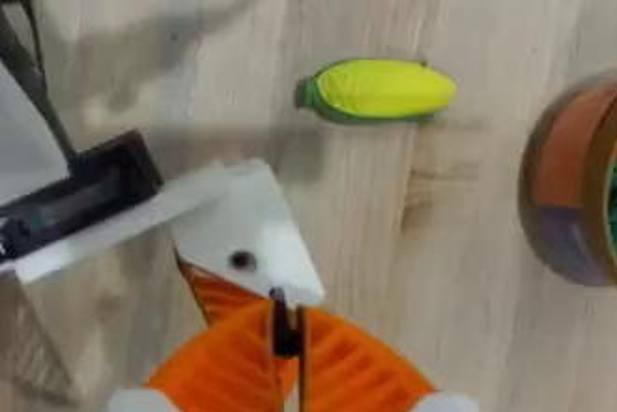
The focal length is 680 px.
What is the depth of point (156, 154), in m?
0.396
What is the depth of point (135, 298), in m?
0.412
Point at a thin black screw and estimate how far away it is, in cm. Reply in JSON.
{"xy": [283, 326], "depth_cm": 18.7}
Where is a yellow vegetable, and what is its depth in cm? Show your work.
Position in the image: (378, 92)
Opposite edges: (375, 58), (375, 122)
Size in the image = 122 - 58 = 64 px
Actual size ≈ 3.4 cm
Distance = focal length * actual size / size in the image = 680 * 3.4 / 64 = 36.1 cm
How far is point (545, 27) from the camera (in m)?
0.420
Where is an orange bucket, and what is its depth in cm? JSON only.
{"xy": [565, 206], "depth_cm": 38.1}
